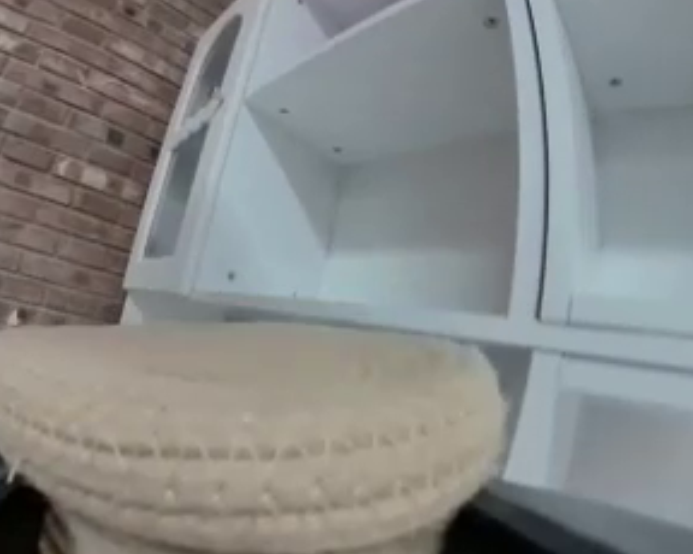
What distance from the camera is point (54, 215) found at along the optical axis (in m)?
0.616

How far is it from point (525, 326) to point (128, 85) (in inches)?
37.77

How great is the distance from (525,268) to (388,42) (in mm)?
310

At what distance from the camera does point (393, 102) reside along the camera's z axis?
1.586 ft

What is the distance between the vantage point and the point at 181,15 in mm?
831

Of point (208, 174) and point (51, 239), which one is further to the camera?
point (51, 239)

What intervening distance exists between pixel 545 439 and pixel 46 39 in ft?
3.493

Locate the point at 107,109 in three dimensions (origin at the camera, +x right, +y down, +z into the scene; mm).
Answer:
(-541, -414, 696)

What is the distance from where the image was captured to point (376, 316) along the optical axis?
26.2 cm

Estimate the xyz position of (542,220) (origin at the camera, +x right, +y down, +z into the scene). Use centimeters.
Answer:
(11.3, -3.3, 20.7)

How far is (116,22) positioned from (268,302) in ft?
2.942

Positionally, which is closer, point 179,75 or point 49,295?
point 49,295

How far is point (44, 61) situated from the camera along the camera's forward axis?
57.0cm

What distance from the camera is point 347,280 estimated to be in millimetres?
614

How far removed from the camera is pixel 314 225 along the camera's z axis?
24.67 inches

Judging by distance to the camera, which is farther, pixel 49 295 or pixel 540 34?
pixel 49 295

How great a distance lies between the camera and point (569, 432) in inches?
6.95

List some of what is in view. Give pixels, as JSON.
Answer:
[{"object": "holder", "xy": [239, 468]}]
